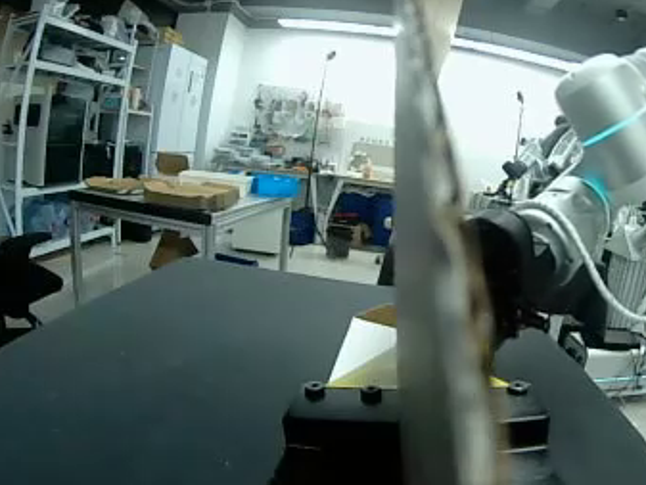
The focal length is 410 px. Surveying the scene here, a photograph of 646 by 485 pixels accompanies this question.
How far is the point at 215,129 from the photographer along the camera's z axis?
4456 millimetres

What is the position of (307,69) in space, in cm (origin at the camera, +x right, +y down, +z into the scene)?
(-25.5, -208.5, 462.6)

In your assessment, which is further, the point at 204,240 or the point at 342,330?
the point at 204,240

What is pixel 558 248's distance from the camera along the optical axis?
372 millimetres

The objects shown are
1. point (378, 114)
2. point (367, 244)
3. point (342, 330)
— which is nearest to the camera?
point (342, 330)

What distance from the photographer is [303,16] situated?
4188mm

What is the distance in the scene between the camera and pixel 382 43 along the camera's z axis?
4.45m

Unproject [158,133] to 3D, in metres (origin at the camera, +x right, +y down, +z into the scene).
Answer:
(-1.584, -0.961, 3.463)

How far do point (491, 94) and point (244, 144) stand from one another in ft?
10.11

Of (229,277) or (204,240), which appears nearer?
(229,277)

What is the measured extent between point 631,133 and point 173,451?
559mm

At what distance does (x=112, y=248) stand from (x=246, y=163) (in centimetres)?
188.6

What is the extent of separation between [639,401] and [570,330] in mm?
571

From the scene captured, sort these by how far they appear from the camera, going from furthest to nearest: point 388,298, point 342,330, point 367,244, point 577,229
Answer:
point 367,244
point 388,298
point 342,330
point 577,229

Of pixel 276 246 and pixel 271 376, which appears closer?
pixel 271 376

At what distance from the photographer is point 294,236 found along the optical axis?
410.2 centimetres

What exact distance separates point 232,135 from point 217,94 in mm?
605

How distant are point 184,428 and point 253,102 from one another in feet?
16.08

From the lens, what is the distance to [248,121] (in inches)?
190.25

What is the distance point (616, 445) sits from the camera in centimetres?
27.9

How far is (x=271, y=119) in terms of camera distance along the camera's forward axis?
4.78 metres

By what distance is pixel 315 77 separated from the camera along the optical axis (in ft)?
15.18

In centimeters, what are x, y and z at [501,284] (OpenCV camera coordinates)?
(16.2, 4.1, 34.5)
